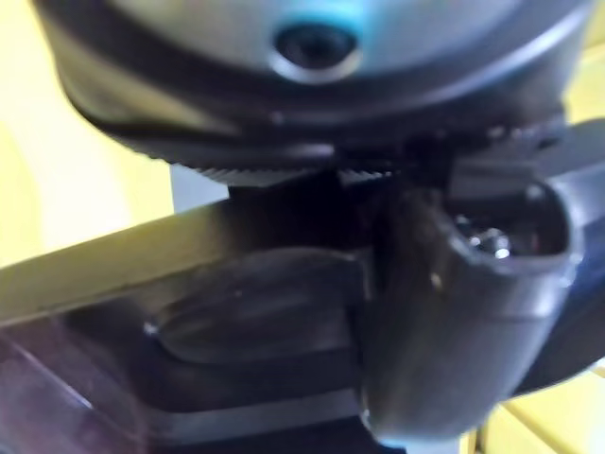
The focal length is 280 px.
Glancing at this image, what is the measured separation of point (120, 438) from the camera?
111 mm

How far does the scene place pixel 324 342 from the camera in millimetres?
84

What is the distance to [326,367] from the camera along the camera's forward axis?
97mm

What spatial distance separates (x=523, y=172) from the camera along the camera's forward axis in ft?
0.17

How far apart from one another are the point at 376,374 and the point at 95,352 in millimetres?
82

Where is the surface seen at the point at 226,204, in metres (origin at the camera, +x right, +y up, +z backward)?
(-0.026, 0.011, -0.081)

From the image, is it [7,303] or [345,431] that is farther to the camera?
[345,431]

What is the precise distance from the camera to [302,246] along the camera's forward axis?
0.07 m

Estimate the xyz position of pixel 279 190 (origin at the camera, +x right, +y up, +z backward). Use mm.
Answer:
(-10, 15, -80)

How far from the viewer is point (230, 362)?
0.296 feet

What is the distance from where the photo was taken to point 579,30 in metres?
0.04

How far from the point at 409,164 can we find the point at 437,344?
3.8 cm

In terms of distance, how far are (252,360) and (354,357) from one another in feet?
0.11

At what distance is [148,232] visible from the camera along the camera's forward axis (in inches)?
3.13

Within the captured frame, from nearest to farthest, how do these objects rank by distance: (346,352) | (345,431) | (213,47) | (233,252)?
(213,47) < (233,252) < (346,352) < (345,431)

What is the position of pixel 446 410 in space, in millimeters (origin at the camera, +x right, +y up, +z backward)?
(31, -40, -68)

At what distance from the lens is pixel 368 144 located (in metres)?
0.05

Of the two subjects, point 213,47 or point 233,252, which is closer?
point 213,47

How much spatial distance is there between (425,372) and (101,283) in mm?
81

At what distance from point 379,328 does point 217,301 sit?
0.04 meters

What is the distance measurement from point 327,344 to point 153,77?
7.5 centimetres

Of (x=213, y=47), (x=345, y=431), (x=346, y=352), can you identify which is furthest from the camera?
(x=345, y=431)

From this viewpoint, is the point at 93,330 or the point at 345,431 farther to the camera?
the point at 345,431
